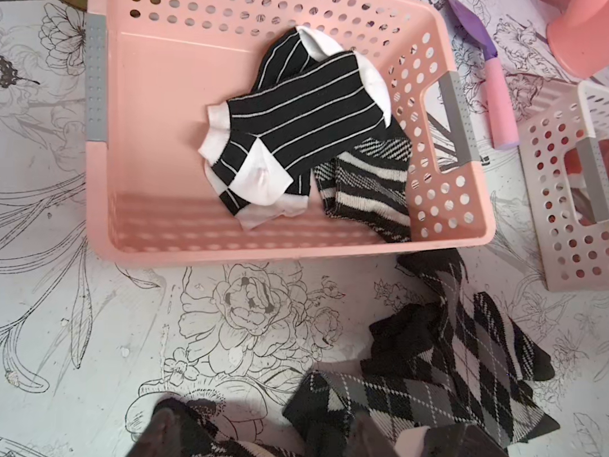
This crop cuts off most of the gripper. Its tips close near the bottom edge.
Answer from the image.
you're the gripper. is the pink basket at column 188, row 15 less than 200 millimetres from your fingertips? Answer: no
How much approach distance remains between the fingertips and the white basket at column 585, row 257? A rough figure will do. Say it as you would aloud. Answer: two hundred sixty-one millimetres
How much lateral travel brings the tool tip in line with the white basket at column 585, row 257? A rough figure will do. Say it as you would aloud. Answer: three hundred twenty-four millimetres right
